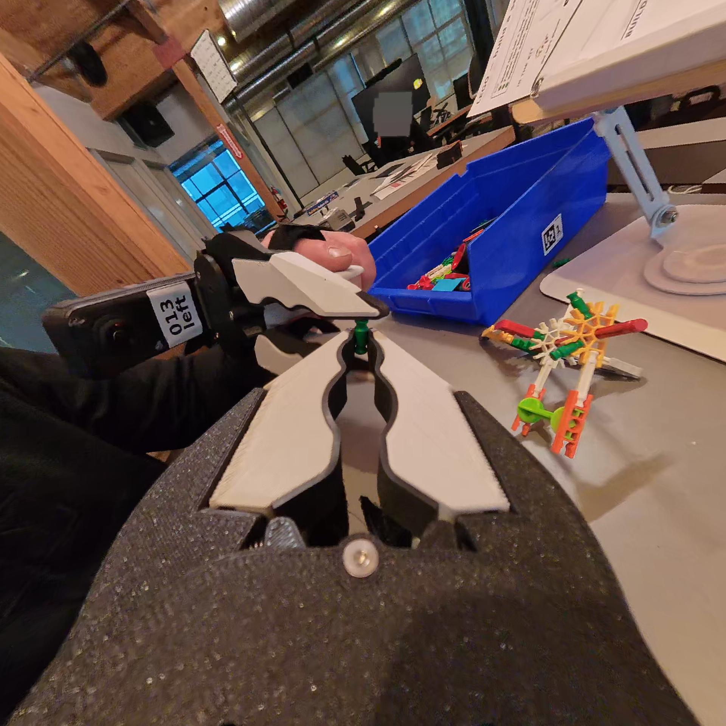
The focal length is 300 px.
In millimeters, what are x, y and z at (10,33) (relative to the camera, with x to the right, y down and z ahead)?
(-3362, -3138, 2904)

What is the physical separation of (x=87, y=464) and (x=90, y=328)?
0.707 feet

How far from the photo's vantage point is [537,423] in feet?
0.758

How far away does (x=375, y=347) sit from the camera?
120mm

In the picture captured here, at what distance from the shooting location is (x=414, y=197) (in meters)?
0.778

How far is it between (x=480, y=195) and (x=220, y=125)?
518.0 cm

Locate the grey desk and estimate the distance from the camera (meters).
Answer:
(648, 491), 0.169 meters

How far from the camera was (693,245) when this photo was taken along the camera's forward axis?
0.265 meters

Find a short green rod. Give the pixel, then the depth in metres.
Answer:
[360, 338], 0.134 metres

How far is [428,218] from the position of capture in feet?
1.617

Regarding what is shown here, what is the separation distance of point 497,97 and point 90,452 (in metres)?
0.560

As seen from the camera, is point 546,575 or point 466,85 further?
point 466,85

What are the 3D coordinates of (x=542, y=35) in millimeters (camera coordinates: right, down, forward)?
(160, -293, 273)

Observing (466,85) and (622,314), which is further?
(466,85)

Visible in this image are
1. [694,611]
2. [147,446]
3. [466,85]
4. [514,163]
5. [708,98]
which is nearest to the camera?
[694,611]

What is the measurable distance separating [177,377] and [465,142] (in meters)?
1.018

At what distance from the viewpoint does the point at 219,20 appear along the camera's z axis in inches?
147.91

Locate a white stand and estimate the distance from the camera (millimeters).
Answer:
[628, 165], 264 millimeters

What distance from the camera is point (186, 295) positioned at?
212mm

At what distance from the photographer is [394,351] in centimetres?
11.5
